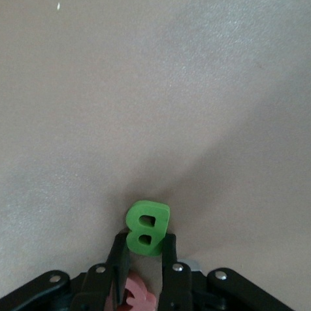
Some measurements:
Between the point at 238,297 and the pink letter at 139,294, the greater distance from the camera belongs to the pink letter at 139,294.
The distance from the camera to the point at 238,198 is 15.3 cm.
The point at 48,86 sits 14.7 cm from the camera.
The point at 15,119 is at a depth of 15.0 cm.
The distance from the camera to the point at 138,153 is 15.1 cm.
The real-world distance between the point at 282,22 and the pink letter at 139,294 is approximately 17.9 cm.
The distance of the point at 15,119 from the point at 138,153 is about 7.5 cm.
